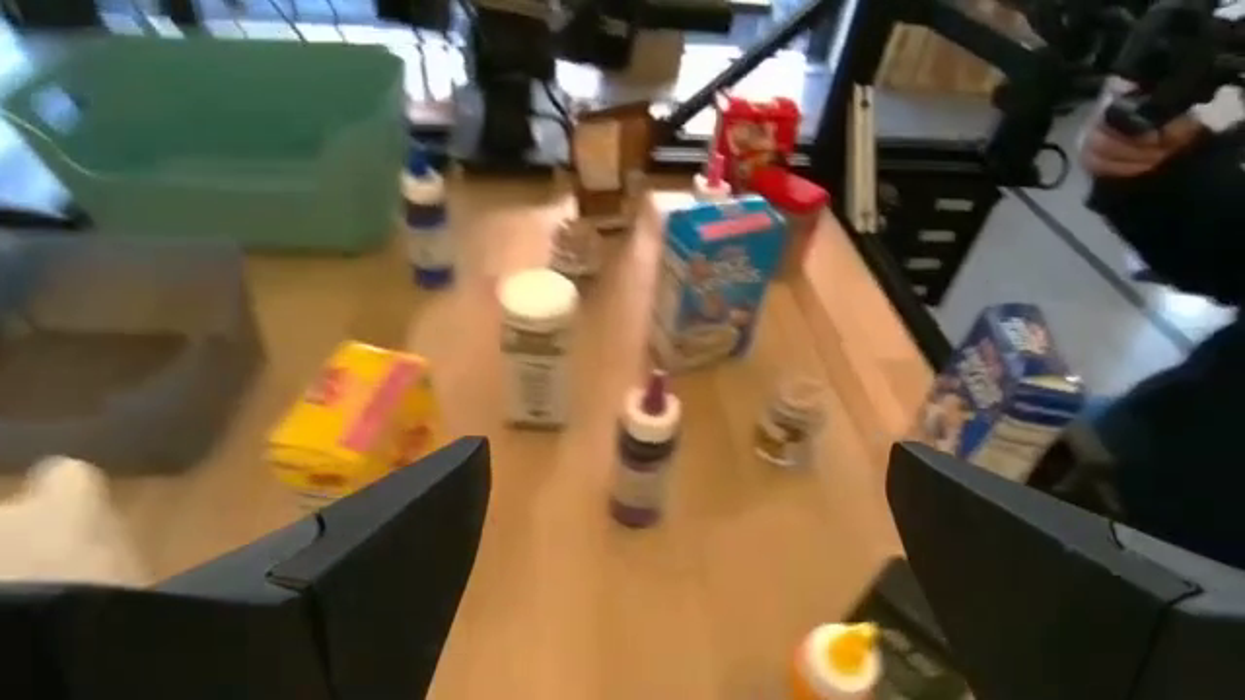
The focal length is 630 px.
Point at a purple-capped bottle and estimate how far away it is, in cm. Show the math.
Position in the image: (650, 411)
Edge pixels: (617, 443), (672, 454)
Size in pixels = sqrt((672 - 617)**2 + (454 - 443)**2) = 56 px
Real size ~ 3.1 cm
Distance from the camera = focal length * real size / size in pixels = 630 * 3.1 / 56 = 34.9 cm
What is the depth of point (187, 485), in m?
0.38
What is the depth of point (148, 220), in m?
0.50
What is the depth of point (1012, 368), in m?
0.35
